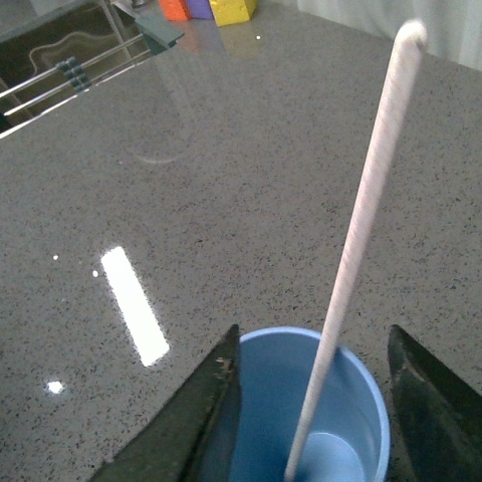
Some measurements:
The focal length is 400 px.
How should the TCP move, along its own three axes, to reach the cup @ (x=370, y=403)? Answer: The fingertips will meet the cup @ (x=370, y=403) after a gripper-frame move of 26 millimetres right, 50 millimetres down and 19 millimetres forward.
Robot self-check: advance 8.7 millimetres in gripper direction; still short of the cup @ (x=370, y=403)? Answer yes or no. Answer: Yes
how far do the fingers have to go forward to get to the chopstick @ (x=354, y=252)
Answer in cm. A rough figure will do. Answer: Around 1 centimetre to go.
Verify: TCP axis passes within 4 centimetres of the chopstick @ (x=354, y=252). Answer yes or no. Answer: Yes
